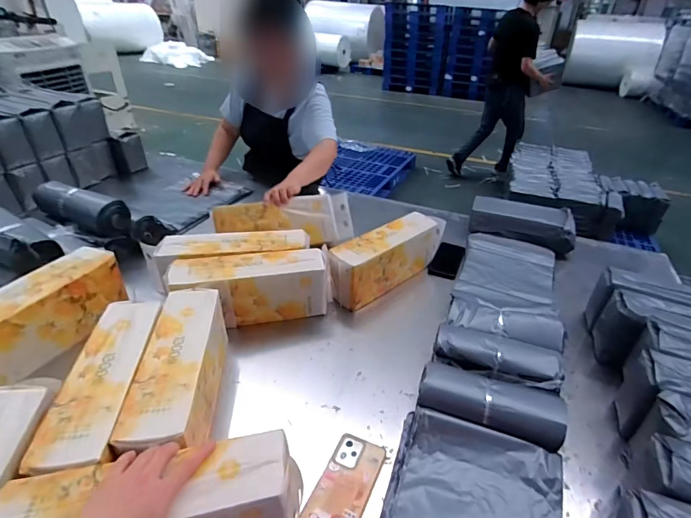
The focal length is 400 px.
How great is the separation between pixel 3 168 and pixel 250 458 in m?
1.222

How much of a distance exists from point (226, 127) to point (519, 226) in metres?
1.151

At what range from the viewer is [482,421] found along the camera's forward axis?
2.086 feet

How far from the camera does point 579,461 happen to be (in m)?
0.630

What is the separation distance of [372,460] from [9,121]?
1340 millimetres

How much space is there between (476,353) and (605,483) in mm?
280

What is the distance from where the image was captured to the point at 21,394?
0.588m

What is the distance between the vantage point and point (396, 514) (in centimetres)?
54.8

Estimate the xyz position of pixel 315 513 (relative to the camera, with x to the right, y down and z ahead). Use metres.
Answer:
(-0.039, 0.352, 0.557)

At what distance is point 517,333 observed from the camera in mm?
776

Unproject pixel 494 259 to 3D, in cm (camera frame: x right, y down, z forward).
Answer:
(42.1, 0.1, 108.3)

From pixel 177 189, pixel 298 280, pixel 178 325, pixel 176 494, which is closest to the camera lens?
pixel 176 494

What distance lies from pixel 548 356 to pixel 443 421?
0.249 meters

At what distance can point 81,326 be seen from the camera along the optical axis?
0.845m

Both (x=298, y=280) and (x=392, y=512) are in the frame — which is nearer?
(x=392, y=512)

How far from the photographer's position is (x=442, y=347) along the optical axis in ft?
2.383

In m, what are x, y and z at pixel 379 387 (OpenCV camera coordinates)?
(0.068, 0.244, 0.753)

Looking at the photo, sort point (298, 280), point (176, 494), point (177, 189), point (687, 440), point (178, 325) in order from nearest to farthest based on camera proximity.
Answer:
point (176, 494)
point (687, 440)
point (178, 325)
point (298, 280)
point (177, 189)

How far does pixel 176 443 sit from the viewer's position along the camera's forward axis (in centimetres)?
52.3

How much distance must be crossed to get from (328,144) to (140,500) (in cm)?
103.0

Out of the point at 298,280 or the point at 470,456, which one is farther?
the point at 298,280

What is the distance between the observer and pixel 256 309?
864 mm

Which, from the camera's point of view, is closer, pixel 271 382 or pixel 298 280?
pixel 271 382
